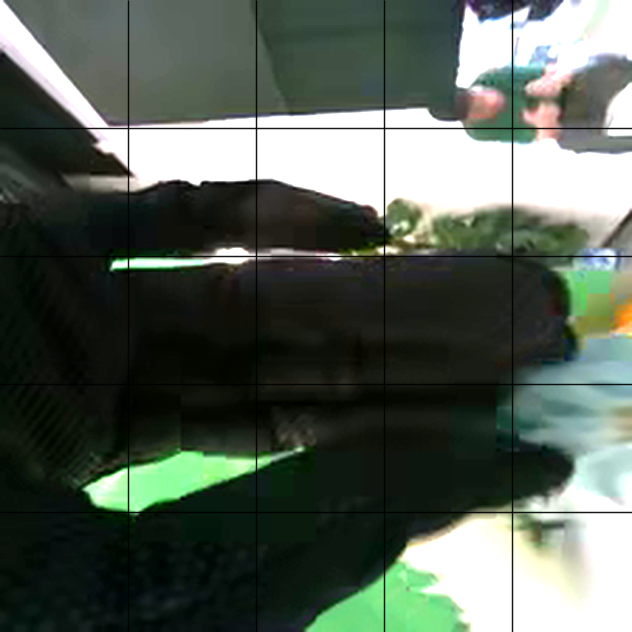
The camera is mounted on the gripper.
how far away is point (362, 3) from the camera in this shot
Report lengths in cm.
37.2
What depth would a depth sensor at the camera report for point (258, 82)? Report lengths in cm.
45.6
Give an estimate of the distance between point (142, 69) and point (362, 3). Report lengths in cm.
19.2
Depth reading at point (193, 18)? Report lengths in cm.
39.9
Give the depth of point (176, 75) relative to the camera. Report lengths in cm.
45.9
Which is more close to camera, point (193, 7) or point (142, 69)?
point (193, 7)
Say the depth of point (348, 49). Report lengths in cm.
41.4
